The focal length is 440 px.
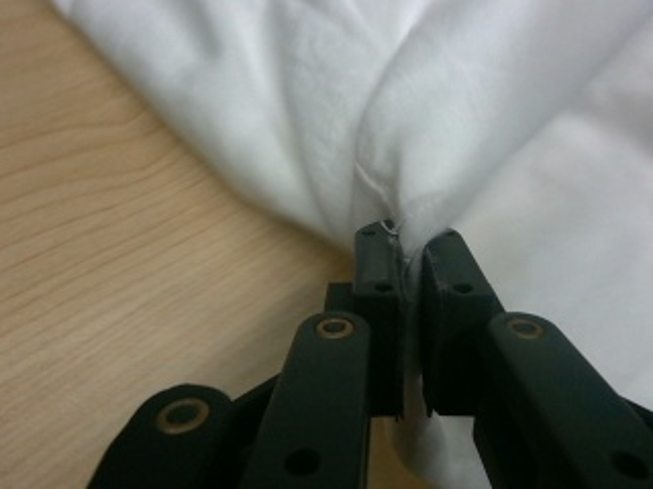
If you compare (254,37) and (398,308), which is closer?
(398,308)

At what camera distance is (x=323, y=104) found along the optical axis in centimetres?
12.9

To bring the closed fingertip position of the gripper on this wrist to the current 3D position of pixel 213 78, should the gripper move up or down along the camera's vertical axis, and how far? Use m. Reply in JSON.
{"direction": "up", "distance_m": 0.053}

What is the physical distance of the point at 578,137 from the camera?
155 mm

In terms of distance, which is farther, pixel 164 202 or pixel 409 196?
pixel 164 202

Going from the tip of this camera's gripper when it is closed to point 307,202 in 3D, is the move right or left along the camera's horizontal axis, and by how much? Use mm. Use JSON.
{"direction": "left", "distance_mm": 24}

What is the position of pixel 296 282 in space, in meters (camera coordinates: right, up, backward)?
(-0.009, -0.012, -0.137)

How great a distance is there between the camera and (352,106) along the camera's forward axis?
0.128m

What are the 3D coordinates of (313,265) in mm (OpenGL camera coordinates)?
(-3, -6, -125)

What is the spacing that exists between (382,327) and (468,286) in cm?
1.7

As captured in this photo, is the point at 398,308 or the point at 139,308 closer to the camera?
the point at 398,308

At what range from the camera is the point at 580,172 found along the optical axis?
148 millimetres

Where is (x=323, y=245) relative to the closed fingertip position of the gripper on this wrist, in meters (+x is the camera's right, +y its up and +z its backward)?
(-0.020, 0.002, -0.023)

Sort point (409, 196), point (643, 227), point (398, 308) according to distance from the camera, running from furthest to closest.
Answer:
1. point (643, 227)
2. point (409, 196)
3. point (398, 308)

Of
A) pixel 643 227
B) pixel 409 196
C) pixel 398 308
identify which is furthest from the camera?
pixel 643 227

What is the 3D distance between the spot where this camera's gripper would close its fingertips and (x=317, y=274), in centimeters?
3.4

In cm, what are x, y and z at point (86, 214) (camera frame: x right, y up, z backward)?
(-8.0, 1.0, -15.5)

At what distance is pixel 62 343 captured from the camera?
0.133m

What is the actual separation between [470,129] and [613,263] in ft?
0.200

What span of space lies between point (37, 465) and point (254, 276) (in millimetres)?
72

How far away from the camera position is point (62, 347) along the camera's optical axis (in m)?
0.132

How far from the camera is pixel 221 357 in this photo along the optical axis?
0.422ft

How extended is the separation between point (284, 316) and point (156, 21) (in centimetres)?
11.0

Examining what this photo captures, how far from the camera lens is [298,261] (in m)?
0.131

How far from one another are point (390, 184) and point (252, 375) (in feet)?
0.213

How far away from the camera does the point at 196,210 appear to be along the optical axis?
0.155 metres

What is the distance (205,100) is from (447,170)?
7.6cm
